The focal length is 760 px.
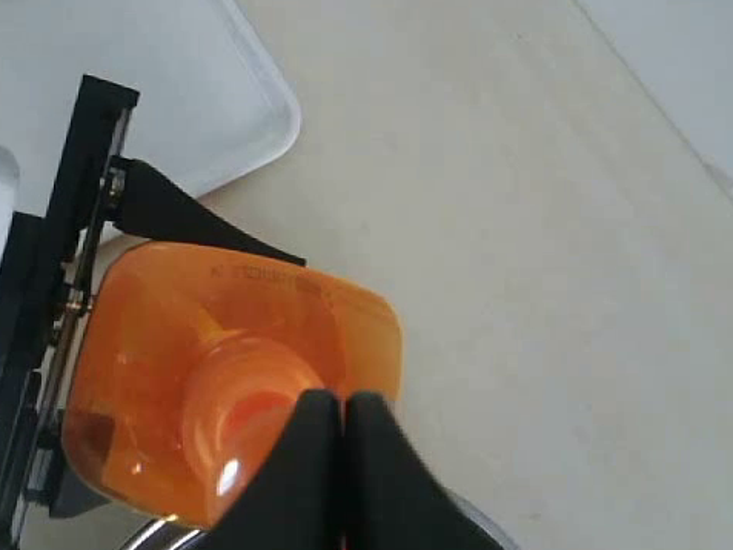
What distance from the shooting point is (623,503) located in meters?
0.378

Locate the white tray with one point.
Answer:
[54,48]

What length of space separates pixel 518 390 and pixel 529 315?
0.041 m

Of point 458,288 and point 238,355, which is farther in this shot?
point 458,288

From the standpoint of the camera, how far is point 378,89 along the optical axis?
44.4 cm

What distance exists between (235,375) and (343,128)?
0.871 feet

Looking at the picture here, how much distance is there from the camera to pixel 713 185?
43.9cm

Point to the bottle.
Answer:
(162,371)

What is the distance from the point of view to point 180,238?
9.96 inches

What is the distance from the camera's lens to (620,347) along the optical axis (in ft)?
1.323

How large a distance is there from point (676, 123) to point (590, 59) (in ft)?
0.208

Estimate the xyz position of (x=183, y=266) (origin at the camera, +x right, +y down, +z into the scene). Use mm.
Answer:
(-52, -2, 213)

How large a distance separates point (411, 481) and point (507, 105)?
1.268ft

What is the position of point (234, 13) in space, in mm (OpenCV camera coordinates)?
(-80, -158, 451)

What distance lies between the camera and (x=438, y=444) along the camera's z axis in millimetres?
381

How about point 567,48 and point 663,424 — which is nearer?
point 663,424

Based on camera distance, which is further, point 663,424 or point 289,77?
point 289,77

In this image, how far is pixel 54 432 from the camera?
0.853ft

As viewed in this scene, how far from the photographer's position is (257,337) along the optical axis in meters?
0.203
